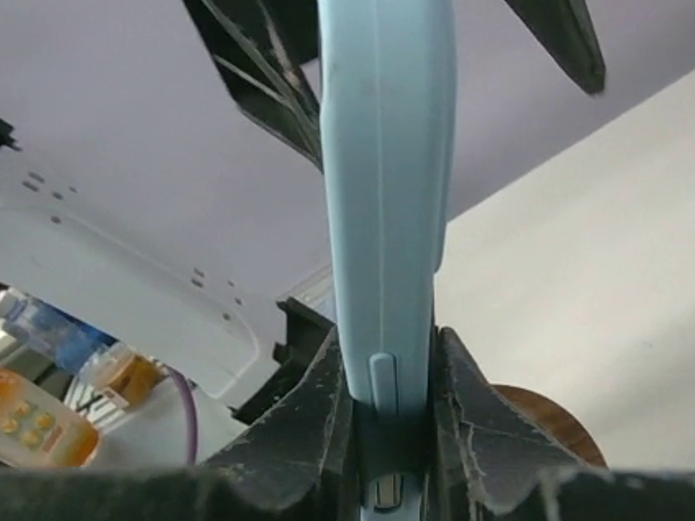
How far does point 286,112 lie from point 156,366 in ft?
2.281

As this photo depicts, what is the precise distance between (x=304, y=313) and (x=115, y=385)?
472 millimetres

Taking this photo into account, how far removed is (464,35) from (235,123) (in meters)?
0.240

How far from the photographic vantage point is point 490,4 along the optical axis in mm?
645

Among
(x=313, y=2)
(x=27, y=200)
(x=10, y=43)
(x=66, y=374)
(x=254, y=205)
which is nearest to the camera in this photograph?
(x=313, y=2)

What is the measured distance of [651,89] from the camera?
0.685m

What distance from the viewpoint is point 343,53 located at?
69mm

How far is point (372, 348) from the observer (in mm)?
97

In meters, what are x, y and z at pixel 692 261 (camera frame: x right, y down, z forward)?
(0.242, 0.000, 0.477)

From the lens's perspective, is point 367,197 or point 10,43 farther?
point 10,43

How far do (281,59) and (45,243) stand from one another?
0.220 m

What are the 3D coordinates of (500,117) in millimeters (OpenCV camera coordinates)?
(157, -146, 711)

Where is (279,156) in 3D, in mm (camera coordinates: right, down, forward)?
(-68, -107, 736)

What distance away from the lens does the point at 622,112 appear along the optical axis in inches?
27.59

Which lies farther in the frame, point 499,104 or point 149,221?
point 149,221

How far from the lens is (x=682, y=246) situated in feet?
1.613

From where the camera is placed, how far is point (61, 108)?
0.707m

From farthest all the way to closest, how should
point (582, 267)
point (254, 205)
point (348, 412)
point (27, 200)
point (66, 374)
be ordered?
1. point (66, 374)
2. point (254, 205)
3. point (582, 267)
4. point (27, 200)
5. point (348, 412)

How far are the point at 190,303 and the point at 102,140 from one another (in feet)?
1.217

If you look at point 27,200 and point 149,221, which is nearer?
point 27,200

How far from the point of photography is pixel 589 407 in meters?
0.455

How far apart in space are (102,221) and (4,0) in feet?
1.147

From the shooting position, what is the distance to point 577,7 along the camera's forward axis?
8.90 inches
